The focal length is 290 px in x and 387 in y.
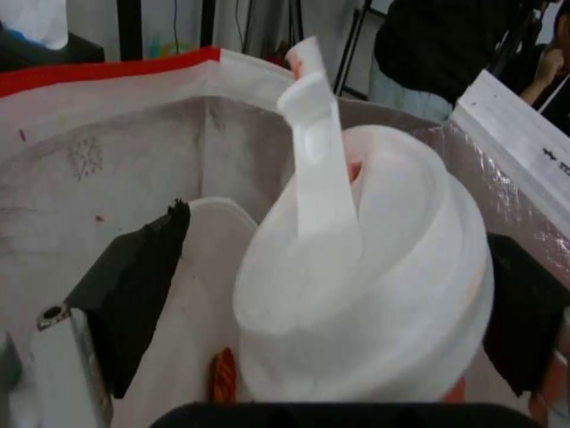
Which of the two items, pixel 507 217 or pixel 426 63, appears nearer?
pixel 507 217

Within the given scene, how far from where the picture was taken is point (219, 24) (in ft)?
4.544

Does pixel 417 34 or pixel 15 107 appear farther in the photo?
pixel 417 34

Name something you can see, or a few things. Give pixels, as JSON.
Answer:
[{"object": "takeout bag", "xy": [119, 125]}]

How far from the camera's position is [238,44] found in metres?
1.623

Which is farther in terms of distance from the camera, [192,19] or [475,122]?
[192,19]

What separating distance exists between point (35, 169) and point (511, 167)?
0.295 m

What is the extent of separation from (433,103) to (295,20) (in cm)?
168.5

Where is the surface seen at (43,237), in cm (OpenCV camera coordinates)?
(-15.2, 1.1, 18.0)

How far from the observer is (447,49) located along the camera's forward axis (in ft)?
2.659

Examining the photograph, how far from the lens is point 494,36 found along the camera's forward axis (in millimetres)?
795

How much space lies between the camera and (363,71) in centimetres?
243.0

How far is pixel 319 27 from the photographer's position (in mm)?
2485

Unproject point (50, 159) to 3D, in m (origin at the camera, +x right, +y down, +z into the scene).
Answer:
(-0.142, -0.024, 0.172)

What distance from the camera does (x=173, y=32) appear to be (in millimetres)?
1034

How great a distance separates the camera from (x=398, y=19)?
0.866 m

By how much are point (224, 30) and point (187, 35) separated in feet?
1.182

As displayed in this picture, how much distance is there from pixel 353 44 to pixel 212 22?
100.5 cm
